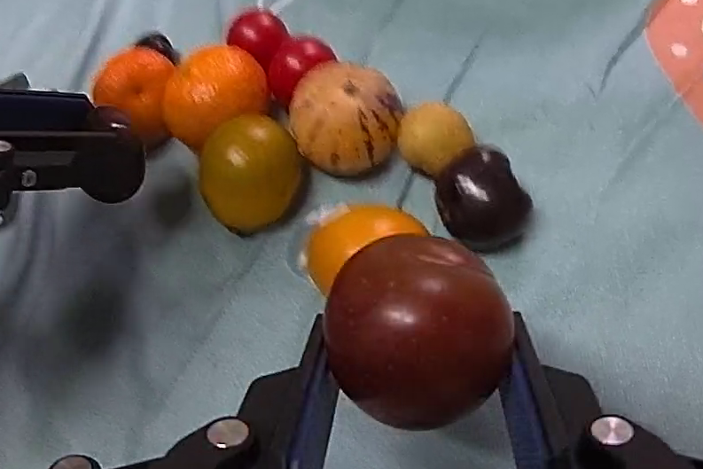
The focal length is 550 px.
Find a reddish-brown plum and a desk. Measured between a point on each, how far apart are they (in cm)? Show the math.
Reddish-brown plum: pixel (418, 329), depth ≈ 9.5 cm
Desk: pixel (652, 323), depth ≈ 16.2 cm
Offset across the image ≈ 7.7 cm
Depth offset = 16.2 - 9.5 = 6.7 cm
Straight-line distance = √(offset across the image² + depth offset²) = √(7.7² + 6.7²) = 10.2 cm
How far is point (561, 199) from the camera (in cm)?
19.0
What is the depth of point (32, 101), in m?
0.160
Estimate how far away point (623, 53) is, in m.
0.218
